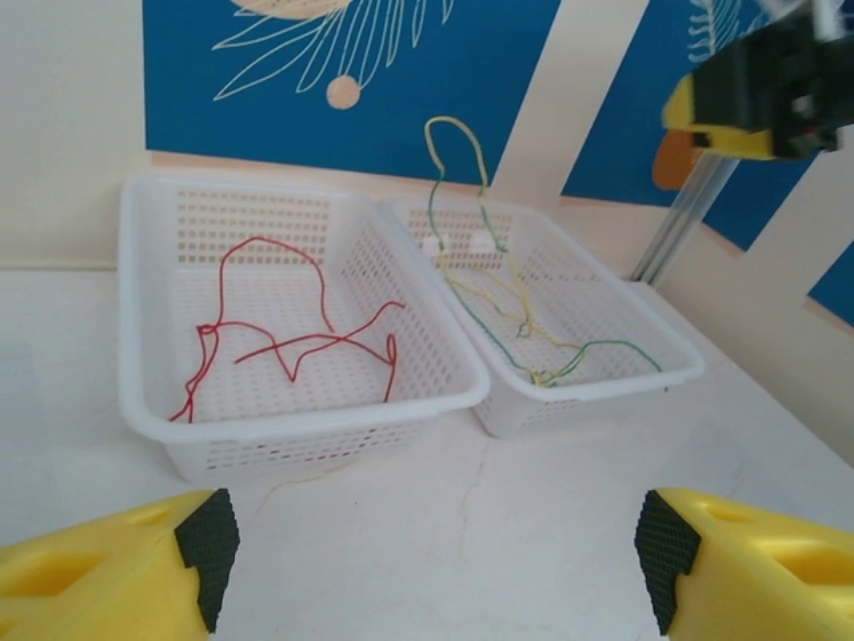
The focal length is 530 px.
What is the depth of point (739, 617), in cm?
6.6
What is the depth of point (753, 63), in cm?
34.0
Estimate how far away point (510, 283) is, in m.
0.762
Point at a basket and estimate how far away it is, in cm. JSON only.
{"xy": [259, 421], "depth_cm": 32.5}
